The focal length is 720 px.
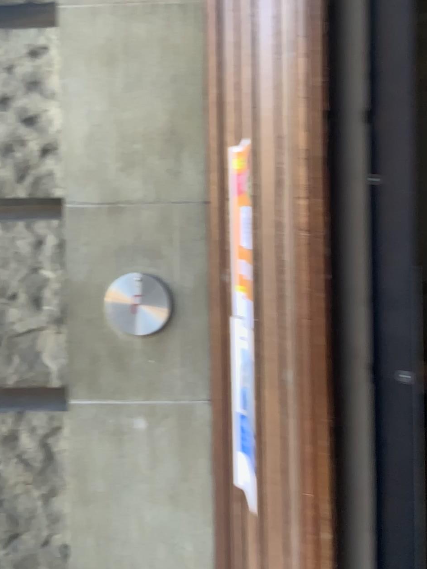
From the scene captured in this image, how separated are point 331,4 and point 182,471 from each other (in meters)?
1.55

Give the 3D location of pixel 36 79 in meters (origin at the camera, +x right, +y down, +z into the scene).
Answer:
(-0.47, -0.55, 1.87)

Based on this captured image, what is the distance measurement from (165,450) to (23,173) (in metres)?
0.82

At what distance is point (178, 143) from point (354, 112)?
134 cm

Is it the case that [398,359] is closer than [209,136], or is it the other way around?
[398,359]

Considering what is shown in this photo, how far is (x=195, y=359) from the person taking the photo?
186 centimetres

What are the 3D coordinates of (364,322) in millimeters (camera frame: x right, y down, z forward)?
(108, 27, 526)

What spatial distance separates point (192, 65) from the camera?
1800mm

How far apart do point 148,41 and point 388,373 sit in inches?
57.4

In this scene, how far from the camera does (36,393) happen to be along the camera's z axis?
1.96m

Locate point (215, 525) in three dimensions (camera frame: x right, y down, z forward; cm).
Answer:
(0, 39, 120)

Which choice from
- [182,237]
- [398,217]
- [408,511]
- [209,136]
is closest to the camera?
[398,217]

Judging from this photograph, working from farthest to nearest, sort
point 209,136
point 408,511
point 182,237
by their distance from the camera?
point 182,237 > point 209,136 > point 408,511

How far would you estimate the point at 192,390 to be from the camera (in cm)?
188

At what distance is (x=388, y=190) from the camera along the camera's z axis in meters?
0.52

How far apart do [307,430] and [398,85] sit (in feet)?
0.89

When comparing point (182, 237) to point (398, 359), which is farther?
point (182, 237)

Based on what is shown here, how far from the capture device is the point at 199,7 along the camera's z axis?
5.50ft

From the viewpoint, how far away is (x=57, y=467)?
1.97m

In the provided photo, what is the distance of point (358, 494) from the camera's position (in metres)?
0.55

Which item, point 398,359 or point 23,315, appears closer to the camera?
point 398,359

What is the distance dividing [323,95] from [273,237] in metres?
0.20

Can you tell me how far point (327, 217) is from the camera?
516 mm
